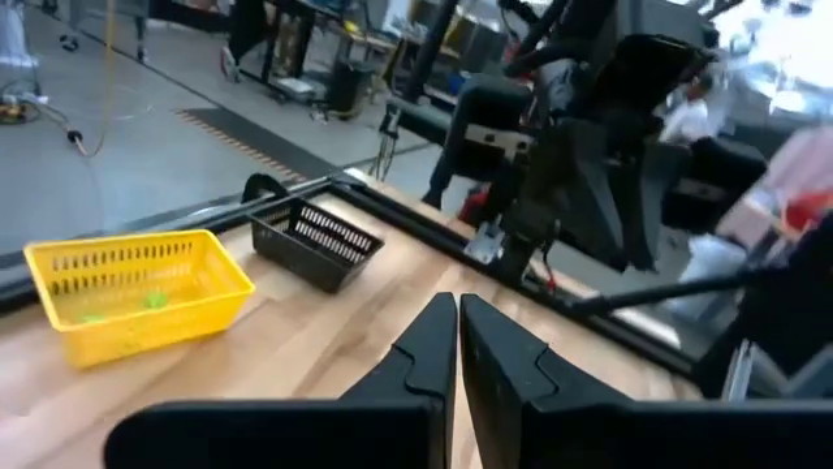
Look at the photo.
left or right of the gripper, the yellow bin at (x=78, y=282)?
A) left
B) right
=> A) left
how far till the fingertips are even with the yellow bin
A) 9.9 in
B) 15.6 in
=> A) 9.9 in
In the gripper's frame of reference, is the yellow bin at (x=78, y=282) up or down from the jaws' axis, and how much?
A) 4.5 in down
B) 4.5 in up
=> A) 4.5 in down
